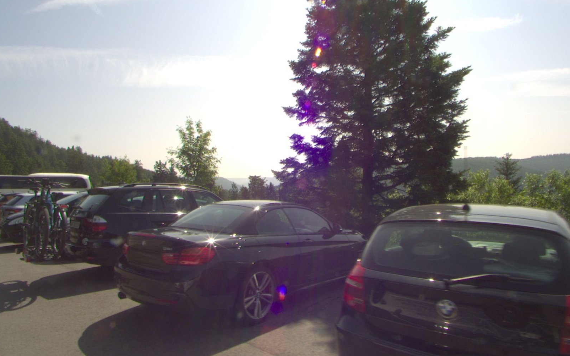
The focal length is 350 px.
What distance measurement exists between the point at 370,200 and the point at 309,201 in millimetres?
2819

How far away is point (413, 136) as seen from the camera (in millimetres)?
9988

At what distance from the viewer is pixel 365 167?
1160cm

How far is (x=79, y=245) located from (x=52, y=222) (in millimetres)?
527

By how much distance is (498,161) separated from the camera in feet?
74.4

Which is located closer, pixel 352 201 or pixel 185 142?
pixel 352 201

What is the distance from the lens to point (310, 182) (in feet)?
44.9

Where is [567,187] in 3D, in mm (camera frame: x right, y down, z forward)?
(13095, 418, 15910)

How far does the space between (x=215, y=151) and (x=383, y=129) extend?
7.28 m

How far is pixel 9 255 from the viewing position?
333 inches

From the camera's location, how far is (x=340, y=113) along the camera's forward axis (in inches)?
417

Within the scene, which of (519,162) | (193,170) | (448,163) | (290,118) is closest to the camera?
(448,163)

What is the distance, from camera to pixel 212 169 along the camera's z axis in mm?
14509

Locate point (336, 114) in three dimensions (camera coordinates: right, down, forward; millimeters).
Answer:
(1604, -1898, 10841)

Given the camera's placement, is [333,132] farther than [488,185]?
No

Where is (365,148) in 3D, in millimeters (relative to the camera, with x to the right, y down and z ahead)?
(2429, -859, 10530)

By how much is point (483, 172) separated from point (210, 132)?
1476cm

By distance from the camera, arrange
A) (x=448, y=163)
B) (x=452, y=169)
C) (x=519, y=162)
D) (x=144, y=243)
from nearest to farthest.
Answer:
(x=144, y=243), (x=448, y=163), (x=452, y=169), (x=519, y=162)

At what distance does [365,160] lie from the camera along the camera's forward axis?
10.7 metres

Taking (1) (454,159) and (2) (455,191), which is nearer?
(1) (454,159)

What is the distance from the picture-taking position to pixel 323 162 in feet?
34.8

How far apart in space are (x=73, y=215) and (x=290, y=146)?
818 cm

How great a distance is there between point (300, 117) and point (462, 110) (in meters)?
5.21
